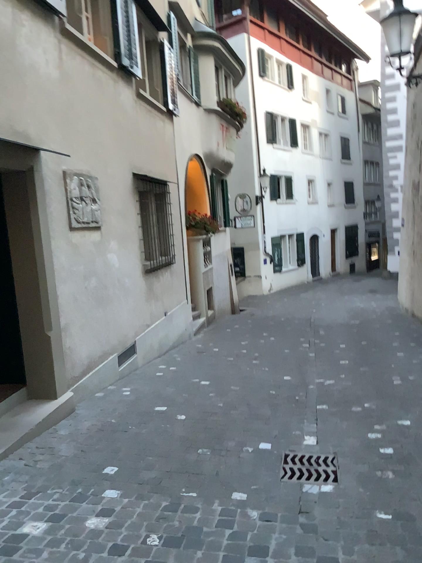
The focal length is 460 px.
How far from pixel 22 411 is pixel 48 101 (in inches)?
115

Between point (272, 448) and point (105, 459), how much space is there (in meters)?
1.23

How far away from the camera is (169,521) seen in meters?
2.44

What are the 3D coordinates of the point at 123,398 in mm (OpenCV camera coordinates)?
(-910, 1283, 4863)

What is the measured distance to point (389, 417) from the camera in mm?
3953

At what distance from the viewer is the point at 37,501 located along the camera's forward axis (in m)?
2.70

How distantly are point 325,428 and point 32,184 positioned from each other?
130 inches

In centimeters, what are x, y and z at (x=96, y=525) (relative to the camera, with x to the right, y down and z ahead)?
(-59, 130, 241)

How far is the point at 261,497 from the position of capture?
2721 millimetres

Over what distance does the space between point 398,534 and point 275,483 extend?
812 mm

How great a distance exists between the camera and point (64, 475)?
10.0 feet

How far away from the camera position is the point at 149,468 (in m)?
3.14

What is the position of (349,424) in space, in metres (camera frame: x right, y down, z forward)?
(1.17, 1.26, 3.92)

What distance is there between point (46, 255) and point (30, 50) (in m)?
1.88

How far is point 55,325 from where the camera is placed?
4.41m

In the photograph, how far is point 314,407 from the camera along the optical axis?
4.41m

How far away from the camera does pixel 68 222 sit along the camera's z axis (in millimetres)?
4773
